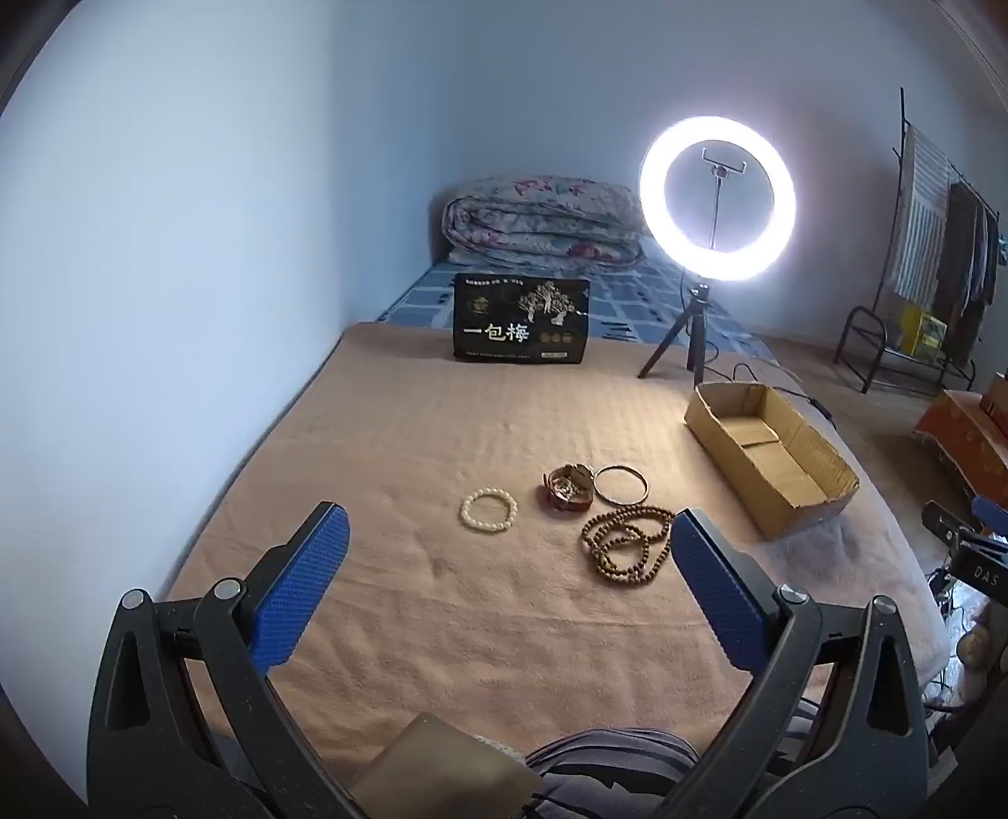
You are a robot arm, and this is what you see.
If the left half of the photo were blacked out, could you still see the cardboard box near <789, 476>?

Yes.

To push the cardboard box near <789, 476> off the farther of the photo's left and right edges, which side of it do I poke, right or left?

Right.

